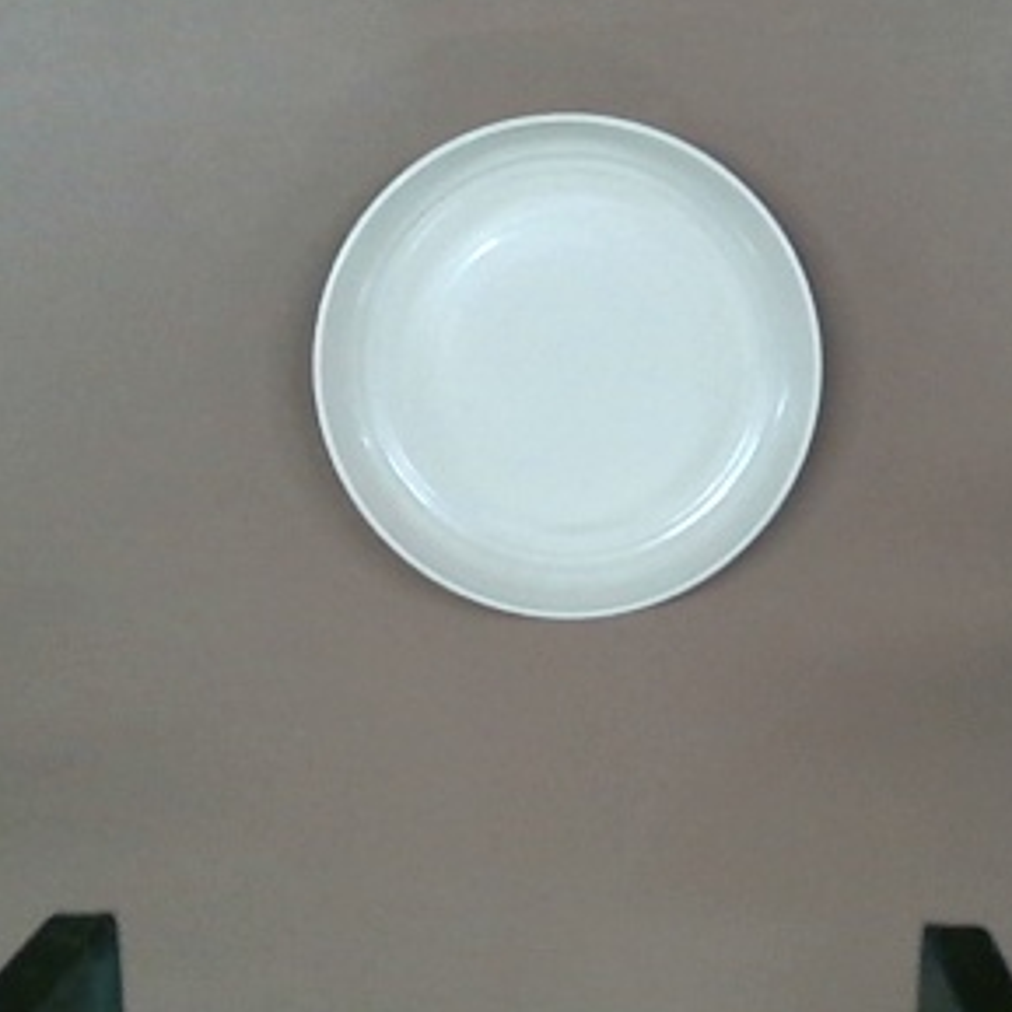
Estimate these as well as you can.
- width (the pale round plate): 0.199 meters
